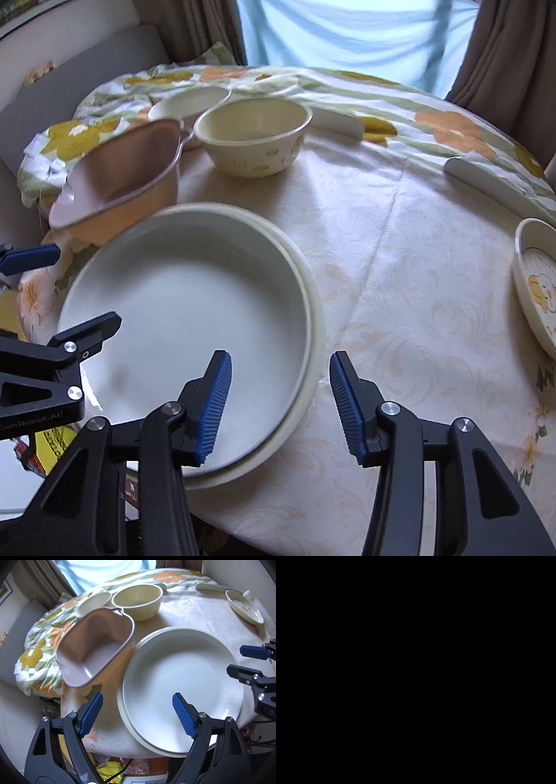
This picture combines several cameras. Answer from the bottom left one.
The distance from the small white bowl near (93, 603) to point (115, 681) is 25.0 cm.
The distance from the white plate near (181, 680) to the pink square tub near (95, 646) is 19.1 cm.
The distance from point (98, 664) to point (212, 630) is 25.6 cm.
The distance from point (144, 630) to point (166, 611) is 7.9 cm.
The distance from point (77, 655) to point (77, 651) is 0.8 cm.
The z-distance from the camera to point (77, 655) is 21.4 cm.
